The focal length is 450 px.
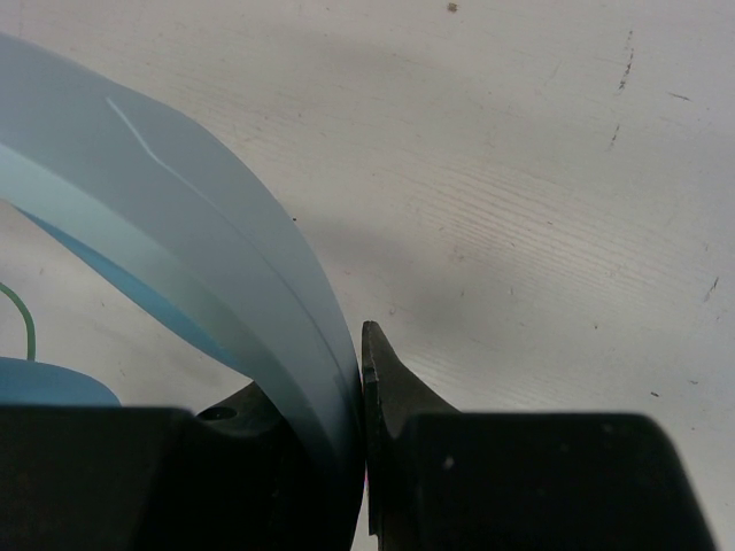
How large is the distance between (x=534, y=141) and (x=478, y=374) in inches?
5.90

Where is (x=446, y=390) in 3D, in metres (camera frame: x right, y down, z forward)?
(0.052, 0.072, 0.296)

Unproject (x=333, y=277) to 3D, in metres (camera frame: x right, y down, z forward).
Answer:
(-0.024, -0.004, 0.311)

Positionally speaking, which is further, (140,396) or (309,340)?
(140,396)

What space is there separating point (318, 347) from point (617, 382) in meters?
0.253

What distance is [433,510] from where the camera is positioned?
1.22 inches

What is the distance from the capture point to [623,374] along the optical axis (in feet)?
0.884

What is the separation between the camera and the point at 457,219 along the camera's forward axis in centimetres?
28.8

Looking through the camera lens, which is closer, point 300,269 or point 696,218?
point 300,269

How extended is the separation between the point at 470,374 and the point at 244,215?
0.800 feet

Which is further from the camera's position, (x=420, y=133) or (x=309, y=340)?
(x=420, y=133)

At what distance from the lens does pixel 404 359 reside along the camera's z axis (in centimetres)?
30.2

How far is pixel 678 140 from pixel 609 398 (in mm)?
156

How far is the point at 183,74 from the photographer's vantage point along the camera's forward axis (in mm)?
329

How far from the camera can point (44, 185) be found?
5.3 centimetres

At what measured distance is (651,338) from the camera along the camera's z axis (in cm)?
26.4

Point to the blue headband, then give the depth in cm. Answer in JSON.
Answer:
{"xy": [195, 254], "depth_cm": 6.1}

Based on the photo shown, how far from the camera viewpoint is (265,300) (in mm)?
70
